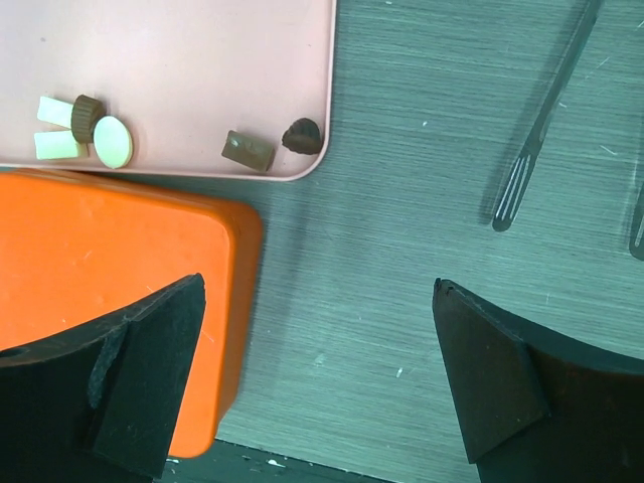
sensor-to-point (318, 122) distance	29.7 cm.
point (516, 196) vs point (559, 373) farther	Point (516, 196).
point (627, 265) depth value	28.3 cm.
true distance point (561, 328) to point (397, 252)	13.6 cm.
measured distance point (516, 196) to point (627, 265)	9.4 cm.
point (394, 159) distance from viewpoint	29.5 cm.
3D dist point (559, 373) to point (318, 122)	25.8 cm.
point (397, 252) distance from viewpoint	30.3 cm.
